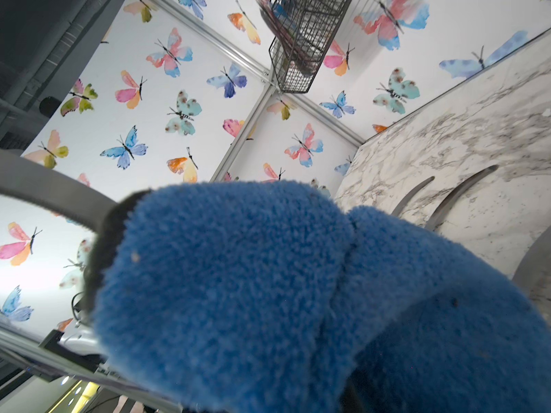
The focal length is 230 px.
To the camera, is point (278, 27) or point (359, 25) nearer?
point (278, 27)

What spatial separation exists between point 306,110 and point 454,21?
515 millimetres

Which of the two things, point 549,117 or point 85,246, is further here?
point 85,246

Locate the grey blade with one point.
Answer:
(31, 179)

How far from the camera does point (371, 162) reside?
2.180 feet

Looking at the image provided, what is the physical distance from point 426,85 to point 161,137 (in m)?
0.812

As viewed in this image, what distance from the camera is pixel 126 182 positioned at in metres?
0.813

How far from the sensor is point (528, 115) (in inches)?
10.44

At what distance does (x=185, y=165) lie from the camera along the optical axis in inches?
32.81

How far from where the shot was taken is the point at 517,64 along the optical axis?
0.321m

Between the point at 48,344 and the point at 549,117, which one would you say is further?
the point at 48,344

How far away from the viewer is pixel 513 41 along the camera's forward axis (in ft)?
1.178

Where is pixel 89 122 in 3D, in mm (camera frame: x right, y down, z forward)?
(-609, -259, 807)

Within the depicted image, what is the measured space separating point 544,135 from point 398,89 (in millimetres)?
407

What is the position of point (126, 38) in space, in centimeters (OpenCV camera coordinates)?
(-49.7, -52.7, 81.4)

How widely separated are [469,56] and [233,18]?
63.0cm

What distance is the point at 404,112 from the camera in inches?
24.86

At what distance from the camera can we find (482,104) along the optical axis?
0.348m
